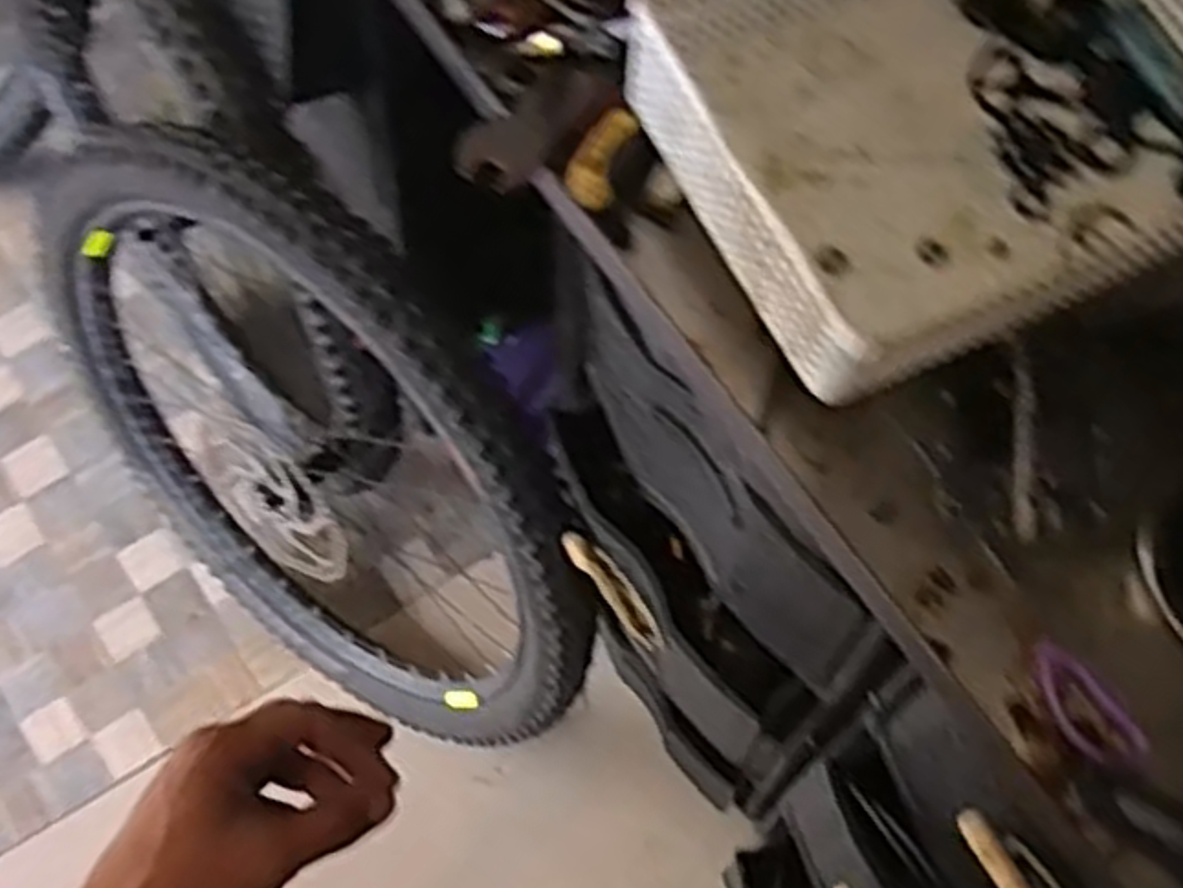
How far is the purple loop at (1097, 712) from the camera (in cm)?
62.2
